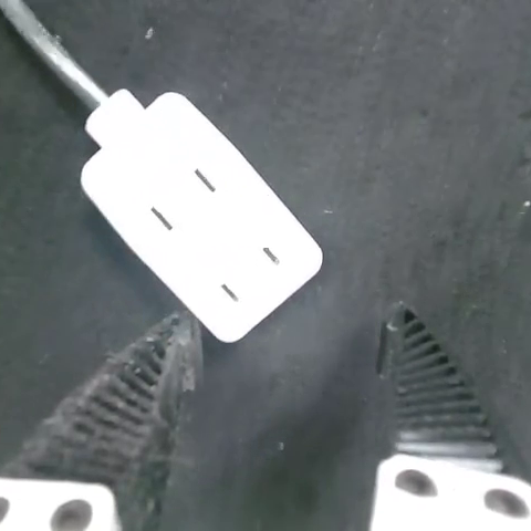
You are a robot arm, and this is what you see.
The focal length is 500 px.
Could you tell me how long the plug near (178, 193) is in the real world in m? 0.058 m
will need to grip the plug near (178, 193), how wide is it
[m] 0.030 m
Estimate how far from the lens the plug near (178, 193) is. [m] 0.105 m
